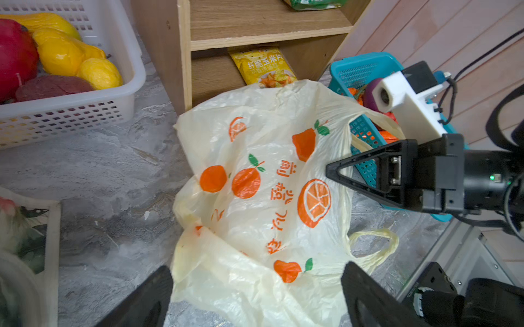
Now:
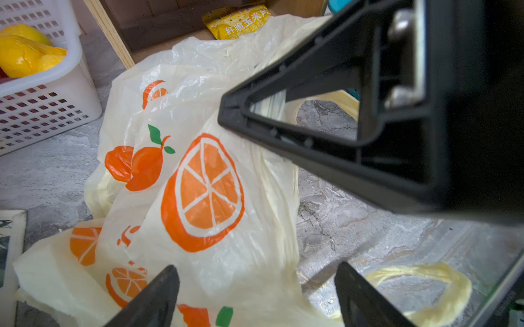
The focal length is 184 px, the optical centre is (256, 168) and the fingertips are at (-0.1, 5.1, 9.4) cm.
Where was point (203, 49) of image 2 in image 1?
[261, 95]
